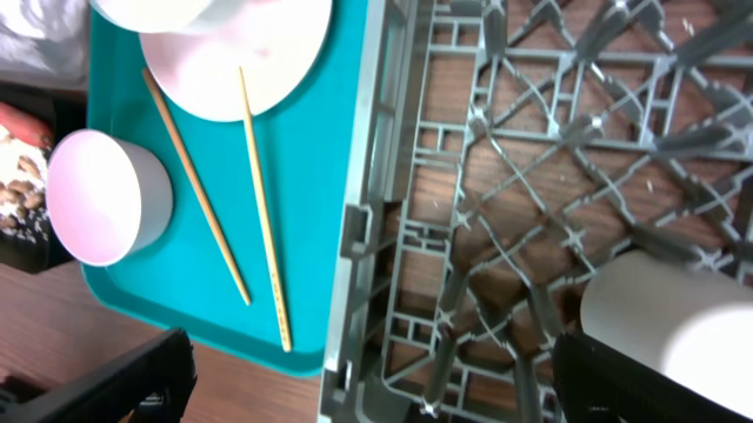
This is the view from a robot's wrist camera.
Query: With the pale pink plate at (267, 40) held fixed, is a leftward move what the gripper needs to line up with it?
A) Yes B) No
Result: A
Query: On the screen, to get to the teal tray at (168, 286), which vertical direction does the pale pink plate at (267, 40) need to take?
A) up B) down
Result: B
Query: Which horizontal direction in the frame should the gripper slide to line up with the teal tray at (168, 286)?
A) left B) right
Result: A
